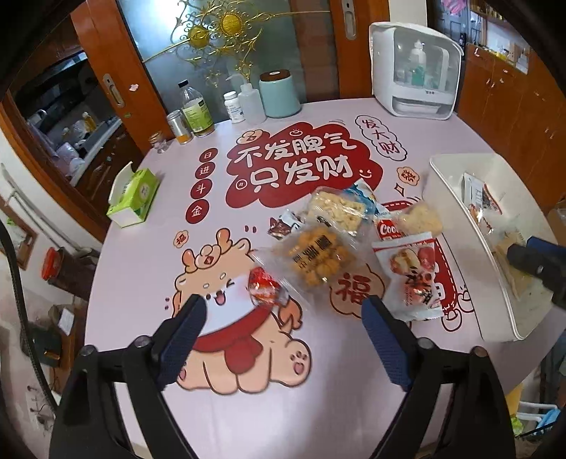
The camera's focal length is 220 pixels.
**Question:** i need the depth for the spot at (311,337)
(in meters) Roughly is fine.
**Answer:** Approximately 0.26 m.

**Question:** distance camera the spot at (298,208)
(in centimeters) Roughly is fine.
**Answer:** The depth is 38 cm.

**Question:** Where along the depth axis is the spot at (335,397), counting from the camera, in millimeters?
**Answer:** Depth: 212 mm.

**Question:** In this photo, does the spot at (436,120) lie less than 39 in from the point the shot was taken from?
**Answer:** Yes

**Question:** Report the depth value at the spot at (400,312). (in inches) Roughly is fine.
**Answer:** 9 in from the camera.

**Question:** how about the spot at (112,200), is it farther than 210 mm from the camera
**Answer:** Yes

